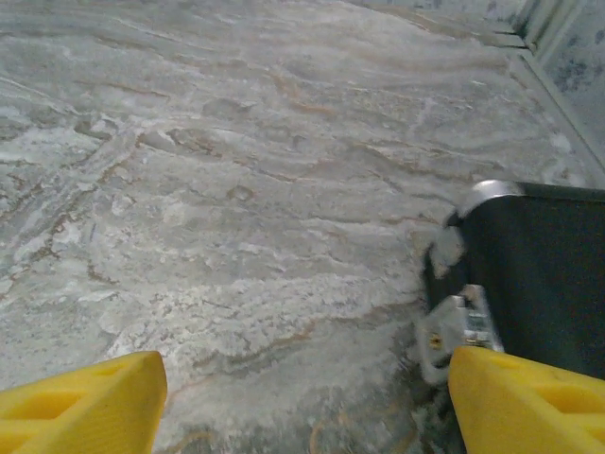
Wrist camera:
Using depth, how far is point [282, 250] from point [118, 252]?
[A] 2 inches
[B] 3 inches
B
Quick check: how far is point [249, 181] from point [216, 422]?
[A] 5 inches
[B] 9 inches
A
Say how much deeper point [282, 250] sits than point [216, 422].
2 inches.
how far away is point [118, 252] from the camera in this shot
[A] 12 inches
[B] 7 inches
[C] 19 inches
B
What's the distance from my viewpoint to point [273, 372]?
[A] 12 inches
[B] 6 inches
[C] 3 inches
[D] 24 inches
B
How far is point [181, 21] from where the picture was taken?
[A] 42 inches
[B] 12 inches
[C] 23 inches
[D] 7 inches
B
